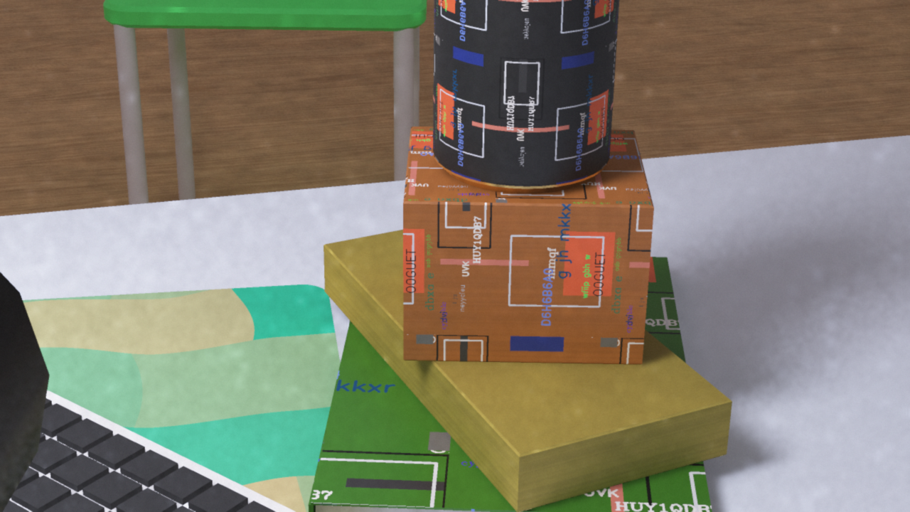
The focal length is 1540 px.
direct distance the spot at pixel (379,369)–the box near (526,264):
0.103 metres
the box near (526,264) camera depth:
0.623 metres
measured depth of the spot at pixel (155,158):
2.787 metres
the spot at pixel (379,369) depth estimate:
0.691 metres
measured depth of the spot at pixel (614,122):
2.981 metres
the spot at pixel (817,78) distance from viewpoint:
3.228 metres
